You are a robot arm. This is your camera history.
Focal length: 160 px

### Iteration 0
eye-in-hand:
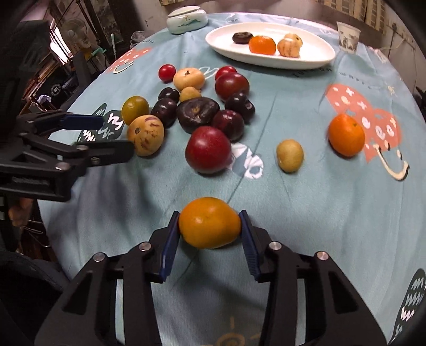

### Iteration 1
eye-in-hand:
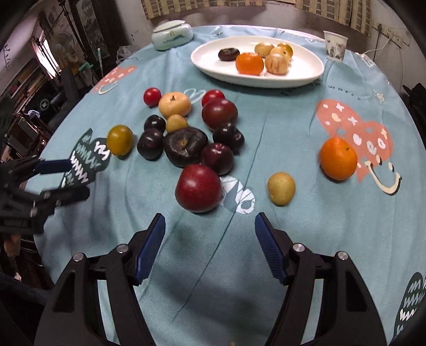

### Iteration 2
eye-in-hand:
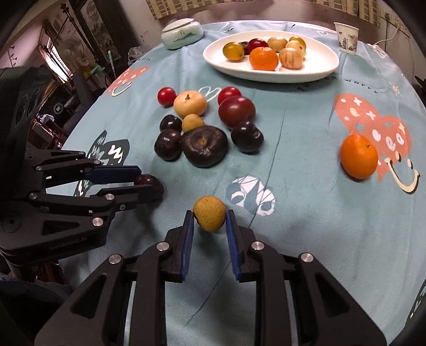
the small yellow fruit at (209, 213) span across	0.03 m.
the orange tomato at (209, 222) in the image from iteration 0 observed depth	0.10 m.
